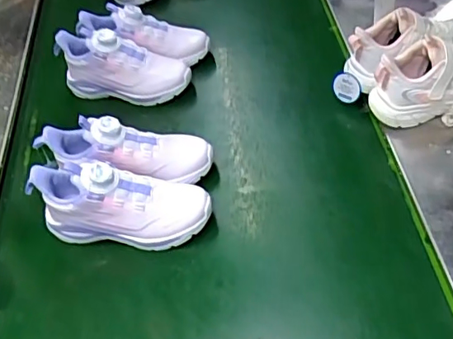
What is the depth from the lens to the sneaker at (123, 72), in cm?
88.3
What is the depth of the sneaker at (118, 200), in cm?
68.6
